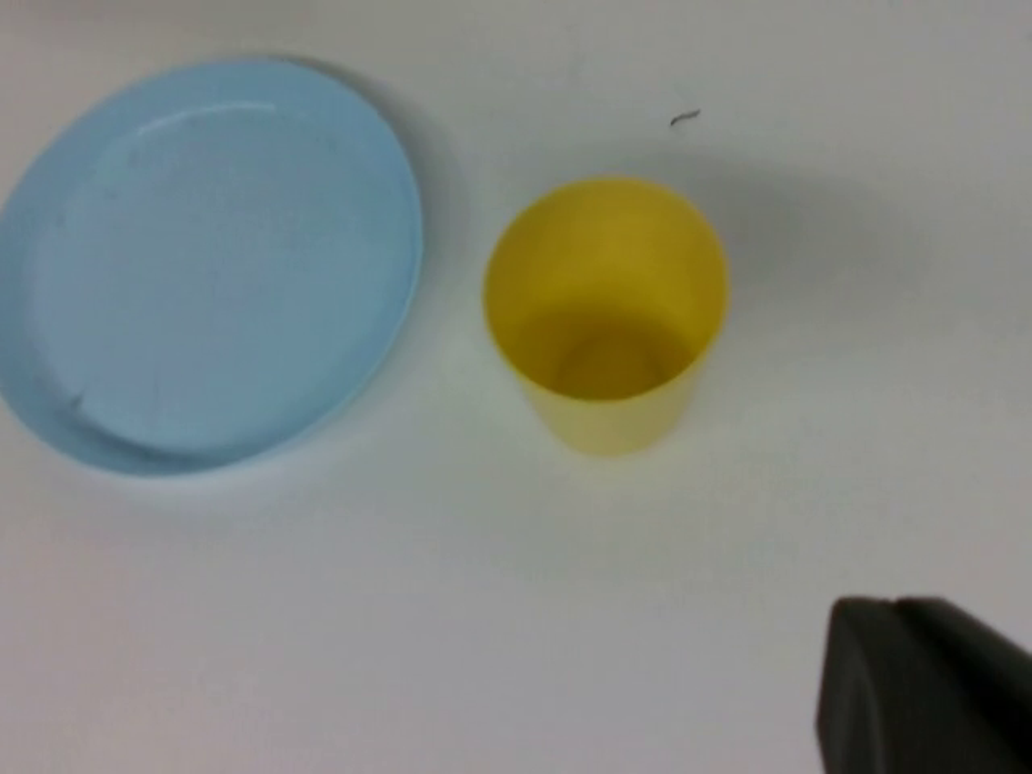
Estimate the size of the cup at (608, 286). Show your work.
Real span ≈ 8.9 cm
Endpoints: (546, 425), (654, 185)
Span in the image = sqrt((654 - 546)^2 + (425 - 185)^2) = 263 px
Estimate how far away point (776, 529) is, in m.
0.366
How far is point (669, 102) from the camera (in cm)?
43.3
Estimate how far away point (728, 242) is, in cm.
40.7
